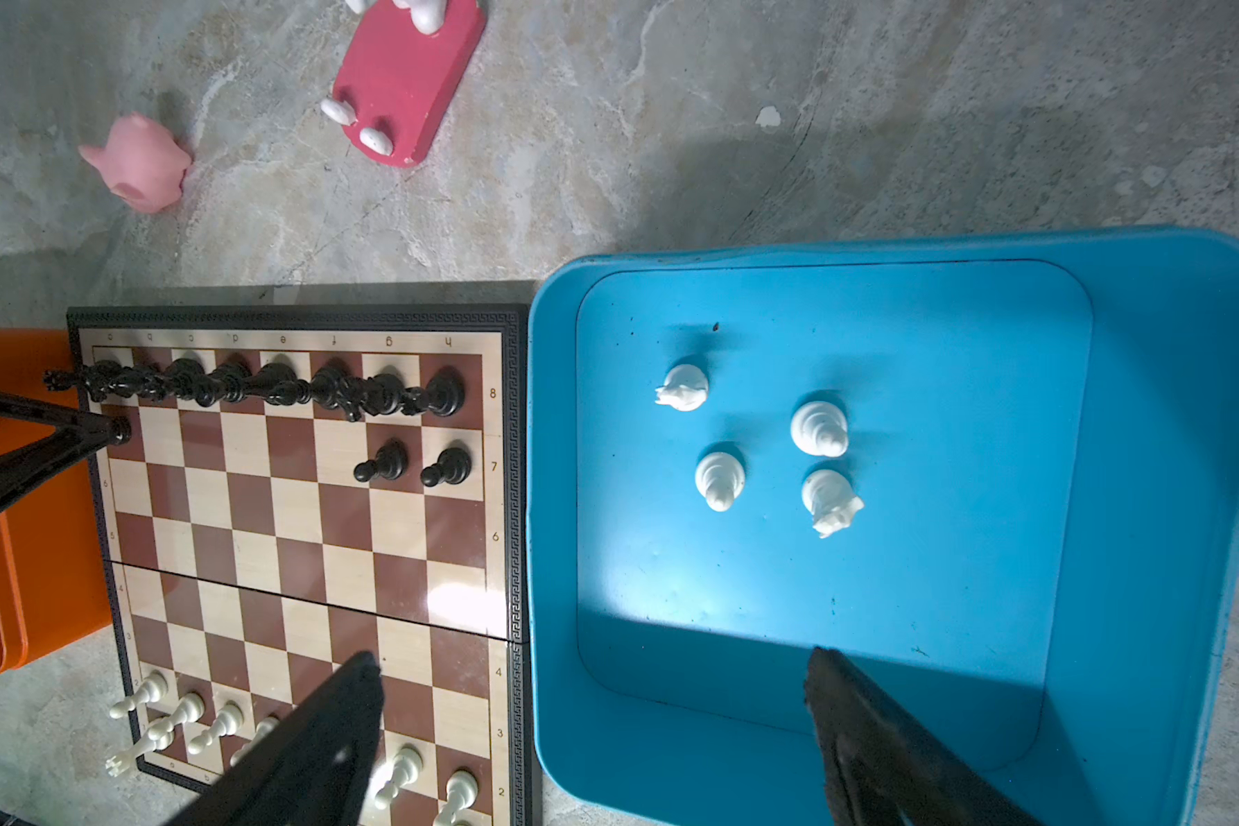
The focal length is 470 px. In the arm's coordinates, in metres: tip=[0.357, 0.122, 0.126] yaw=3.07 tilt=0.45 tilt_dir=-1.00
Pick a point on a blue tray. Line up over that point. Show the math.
Blue tray: pixel (1024, 582)
Where the gripper would land: (659, 502)
Offset right in the picture ≈ 0.135 m
Offset up in the picture ≈ -0.017 m
Picture right, in the arm's axes = (cos(yaw), sin(yaw)) = (cos(3.07), sin(3.07)) = (-0.997, 0.072)
Picture up, in the arm's axes = (-sin(yaw), cos(yaw)) = (-0.072, -0.997)
Move = offset right × picture right + offset up × picture up = 0.135 × (-0.997, 0.072) + (-0.017) × (-0.072, -0.997) = (-0.133, 0.027) m
Target = tip + move = (0.357, 0.122) + (-0.133, 0.027) = (0.224, 0.149) m
Length of the move = √((-0.133)² + 0.027²) = 0.136 m
Lined up before the move (within 0.02 m)? 0.136 ≥ 0.02, so no
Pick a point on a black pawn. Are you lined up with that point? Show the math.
Black pawn: pixel (390, 458)
Where the gripper would land: (659, 502)
Offset right in the picture ≈ -0.120 m
Offset up in the picture ≈ 0.015 m
Picture right, in the arm's axes = (cos(yaw), sin(yaw)) = (cos(3.07), sin(3.07)) = (-0.997, 0.072)
Picture up, in the arm's axes = (-sin(yaw), cos(yaw)) = (-0.072, -0.997)
Move = offset right × picture right + offset up × picture up = -0.120 × (-0.997, 0.072) + 0.015 × (-0.072, -0.997) = (0.119, -0.024) m
Target = tip + move = (0.357, 0.122) + (0.119, -0.024) = (0.476, 0.098) m
Length of the move = √(0.119² + (-0.024)²) = 0.121 m
Lined up (within 0.02 m)? 0.121 ≥ 0.02, so no
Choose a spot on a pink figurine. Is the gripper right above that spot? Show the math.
Pink figurine: pixel (141, 163)
Where the gripper would land: (659, 502)
Offset right in the picture ≈ -0.256 m
Offset up in the picture ≈ 0.148 m
Picture right, in the arm's axes = (cos(yaw), sin(yaw)) = (cos(3.07), sin(3.07)) = (-0.997, 0.072)
Picture up, in the arm's axes = (-sin(yaw), cos(yaw)) = (-0.072, -0.997)
Move = offset right × picture right + offset up × picture up = -0.256 × (-0.997, 0.072) + 0.148 × (-0.072, -0.997) = (0.245, -0.166) m
Target = tip + move = (0.357, 0.122) + (0.245, -0.166) = (0.602, -0.044) m
Length of the move = √(0.245² + (-0.166)²) = 0.296 m
Lined up (within 0.02 m)? 0.296 ≥ 0.02, so no
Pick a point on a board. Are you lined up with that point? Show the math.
Board: pixel (275, 564)
Where the gripper would land: (659, 502)
Offset right in the picture ≈ -0.204 m
Offset up in the picture ≈ -0.046 m
Picture right, in the arm's axes = (cos(yaw), sin(yaw)) = (cos(3.07), sin(3.07)) = (-0.997, 0.072)
Picture up, in the arm's axes = (-sin(yaw), cos(yaw)) = (-0.072, -0.997)
Move = offset right × picture right + offset up × picture up = -0.204 × (-0.997, 0.072) + (-0.046) × (-0.072, -0.997) = (0.207, 0.031) m
Target = tip + move = (0.357, 0.122) + (0.207, 0.031) = (0.564, 0.153) m
Length of the move = √(0.207² + 0.031²) = 0.209 m
Lined up (within 0.02 m)? 0.209 ≥ 0.02, so no
